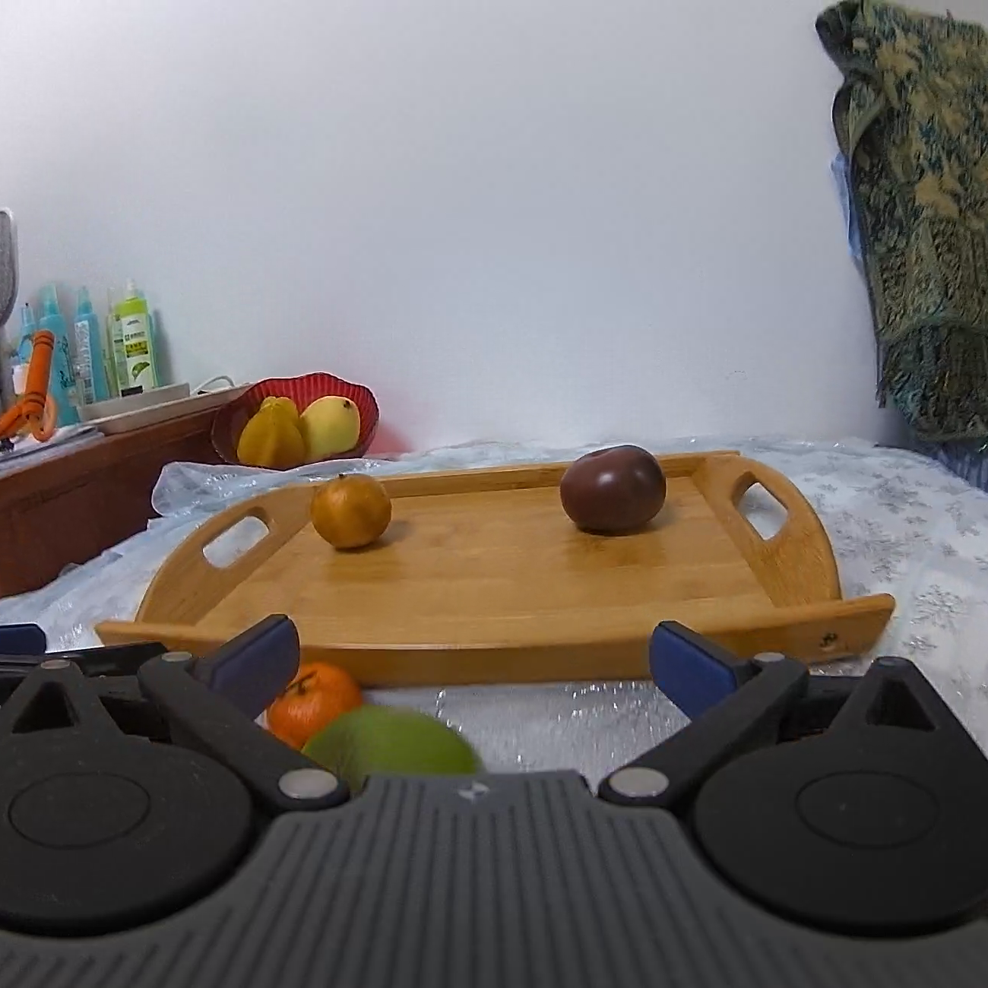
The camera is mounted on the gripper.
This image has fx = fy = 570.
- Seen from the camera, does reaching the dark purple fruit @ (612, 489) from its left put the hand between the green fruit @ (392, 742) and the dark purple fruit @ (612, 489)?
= yes
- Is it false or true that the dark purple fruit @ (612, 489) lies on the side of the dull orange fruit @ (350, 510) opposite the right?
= false
